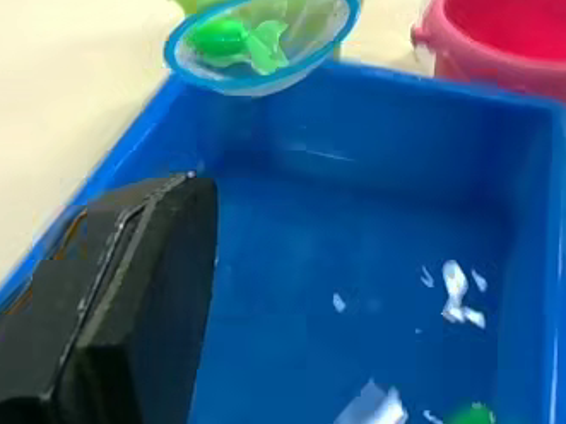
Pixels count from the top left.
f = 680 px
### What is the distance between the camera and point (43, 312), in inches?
Approximately 2.5 in.

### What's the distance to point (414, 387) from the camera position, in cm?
That's 26.4 cm.

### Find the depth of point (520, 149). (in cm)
31.1 cm or so.

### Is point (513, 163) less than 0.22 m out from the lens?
no

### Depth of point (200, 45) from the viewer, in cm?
It's 30.1 cm away.

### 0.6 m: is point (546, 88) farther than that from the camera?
no

